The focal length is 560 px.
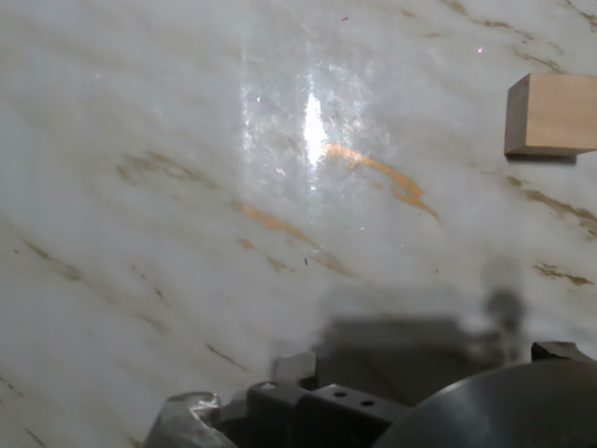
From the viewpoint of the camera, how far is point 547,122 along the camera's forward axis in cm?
36.9

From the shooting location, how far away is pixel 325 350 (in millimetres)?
427

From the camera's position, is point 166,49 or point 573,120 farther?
point 166,49

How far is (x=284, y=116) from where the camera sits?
1.397ft

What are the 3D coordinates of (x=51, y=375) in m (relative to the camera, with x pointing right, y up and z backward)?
(-0.187, -0.114, -0.436)

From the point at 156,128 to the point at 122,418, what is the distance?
0.725 feet

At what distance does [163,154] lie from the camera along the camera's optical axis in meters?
0.430

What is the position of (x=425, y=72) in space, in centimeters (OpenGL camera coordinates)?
(9.6, 11.3, -42.0)

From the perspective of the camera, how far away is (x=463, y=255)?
16.59 inches

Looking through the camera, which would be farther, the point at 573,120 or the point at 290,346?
the point at 290,346

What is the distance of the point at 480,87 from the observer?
419 mm

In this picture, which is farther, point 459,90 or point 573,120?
point 459,90

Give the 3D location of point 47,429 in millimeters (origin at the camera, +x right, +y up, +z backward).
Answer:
(-190, -156, -437)

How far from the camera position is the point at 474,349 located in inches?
16.61

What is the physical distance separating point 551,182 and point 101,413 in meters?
0.383

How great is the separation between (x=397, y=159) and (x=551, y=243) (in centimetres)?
13.2

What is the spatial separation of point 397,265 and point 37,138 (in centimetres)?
28.7

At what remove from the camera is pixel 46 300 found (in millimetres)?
435

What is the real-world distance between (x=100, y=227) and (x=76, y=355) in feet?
0.324

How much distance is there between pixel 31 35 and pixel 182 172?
15.1 cm

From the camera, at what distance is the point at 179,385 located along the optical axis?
1.416 feet
